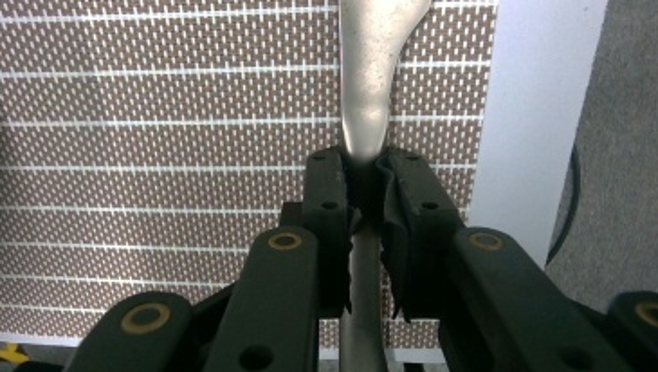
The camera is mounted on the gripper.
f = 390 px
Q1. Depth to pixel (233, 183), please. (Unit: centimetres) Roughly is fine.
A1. About 12 centimetres

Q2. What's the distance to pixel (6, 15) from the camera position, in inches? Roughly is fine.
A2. About 4 inches

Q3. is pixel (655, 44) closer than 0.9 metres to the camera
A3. Yes

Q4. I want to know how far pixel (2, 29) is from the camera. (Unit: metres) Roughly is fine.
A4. About 0.11 metres

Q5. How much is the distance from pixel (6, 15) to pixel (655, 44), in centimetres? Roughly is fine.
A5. About 73 centimetres

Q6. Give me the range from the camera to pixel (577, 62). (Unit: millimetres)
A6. About 96 millimetres

